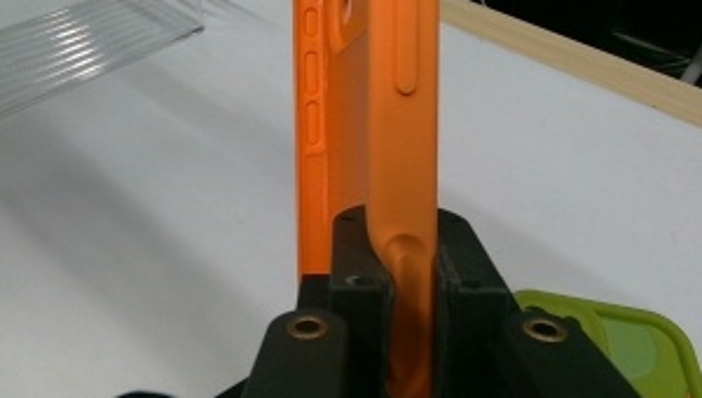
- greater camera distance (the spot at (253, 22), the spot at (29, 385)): The spot at (253, 22)
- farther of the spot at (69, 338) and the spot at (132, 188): The spot at (132, 188)
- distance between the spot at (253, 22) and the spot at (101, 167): 170 mm
